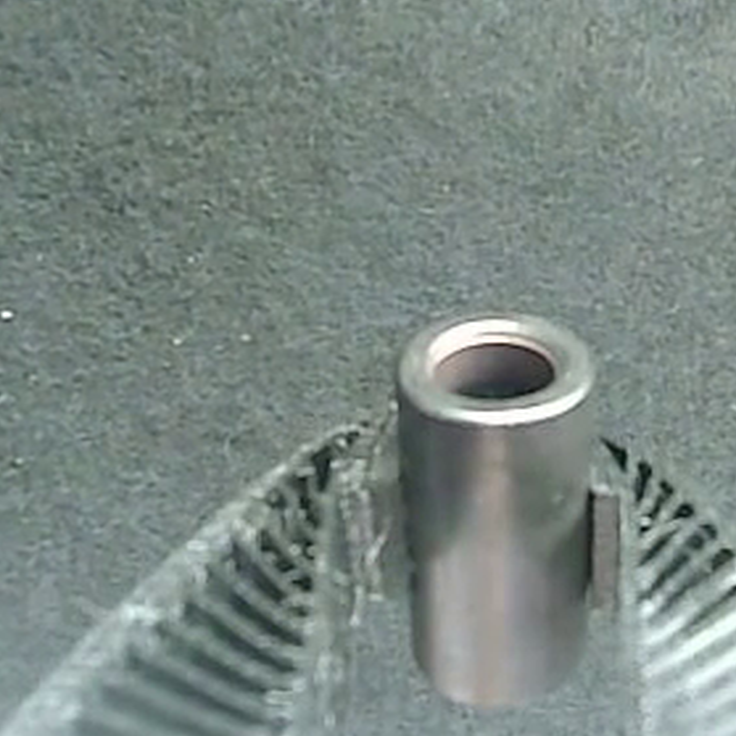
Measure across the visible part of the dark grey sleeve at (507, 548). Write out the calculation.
Physical span ≈ 4.0 cm
Endpoints: (502, 317), (511, 705)
Span in the image = sqrt((511 - 502)^2 + (705 - 317)^2) = 388 px
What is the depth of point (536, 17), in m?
0.185
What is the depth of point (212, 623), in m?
0.096
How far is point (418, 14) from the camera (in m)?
0.180
